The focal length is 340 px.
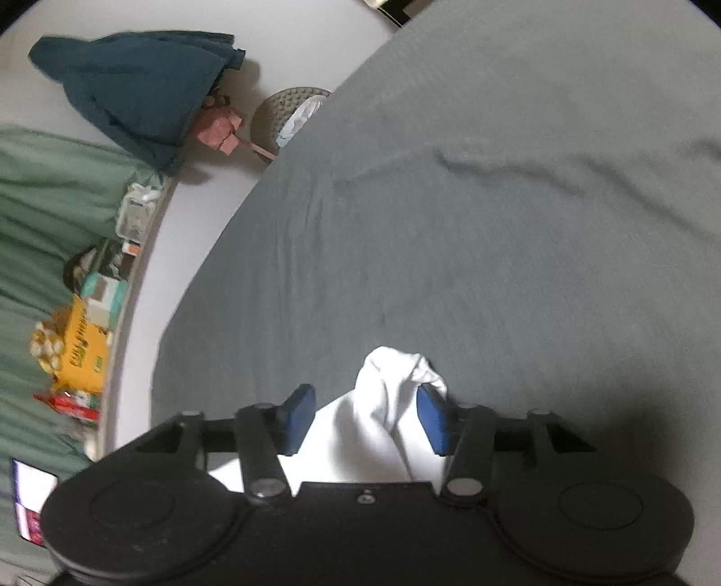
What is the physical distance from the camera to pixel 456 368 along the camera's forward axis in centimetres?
13.7

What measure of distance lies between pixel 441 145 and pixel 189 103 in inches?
46.30

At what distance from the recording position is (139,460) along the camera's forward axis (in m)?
0.058

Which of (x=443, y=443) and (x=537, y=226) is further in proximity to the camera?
(x=537, y=226)

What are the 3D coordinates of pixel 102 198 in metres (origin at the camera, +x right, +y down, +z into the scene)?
(-1.077, -0.467, 1.001)

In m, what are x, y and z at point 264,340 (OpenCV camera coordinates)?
(-0.091, 0.024, 0.288)

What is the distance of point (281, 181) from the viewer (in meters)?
0.370

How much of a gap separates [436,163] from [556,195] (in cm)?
8.1

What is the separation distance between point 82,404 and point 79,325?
0.294m

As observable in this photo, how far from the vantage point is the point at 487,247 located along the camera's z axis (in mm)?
141

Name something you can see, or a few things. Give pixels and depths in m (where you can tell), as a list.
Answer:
- white garment [383, 419]
- dark teal jacket [135, 90]: 0.772 m
- round basket [289, 113]
- grey bed sheet [473, 235]: 0.149 m

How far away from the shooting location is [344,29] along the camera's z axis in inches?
40.52

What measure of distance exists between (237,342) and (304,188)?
0.171m

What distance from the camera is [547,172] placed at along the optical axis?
125 mm

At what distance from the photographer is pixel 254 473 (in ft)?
0.197

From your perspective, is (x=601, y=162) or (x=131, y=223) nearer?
(x=601, y=162)

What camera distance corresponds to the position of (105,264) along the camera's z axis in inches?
43.09

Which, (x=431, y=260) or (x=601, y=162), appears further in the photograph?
(x=431, y=260)
